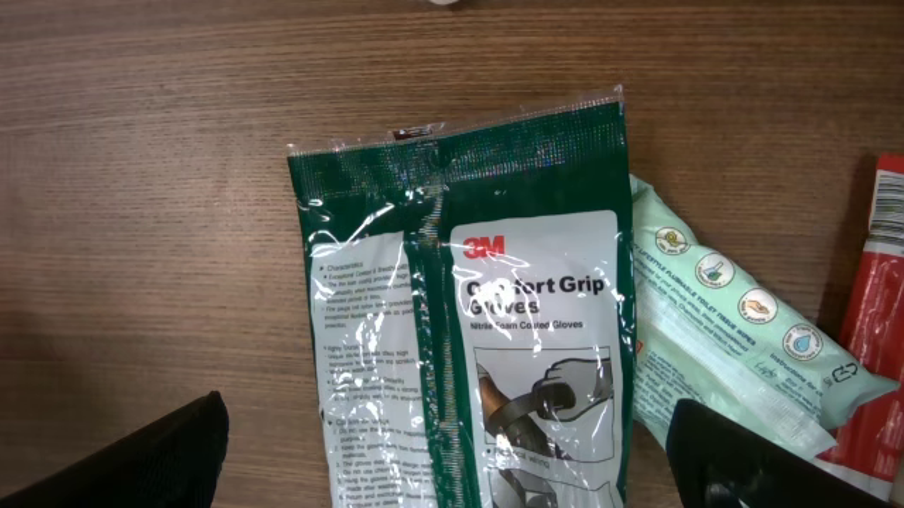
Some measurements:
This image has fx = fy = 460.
to get to the packet near (x=466, y=220), which way does the gripper go and how far on each axis Answer: Along the gripper's own axes, the packet near (x=466, y=220) is offset from the fingertips by 0.7 centimetres to the right, 0.9 centimetres up and 9.4 centimetres forward.
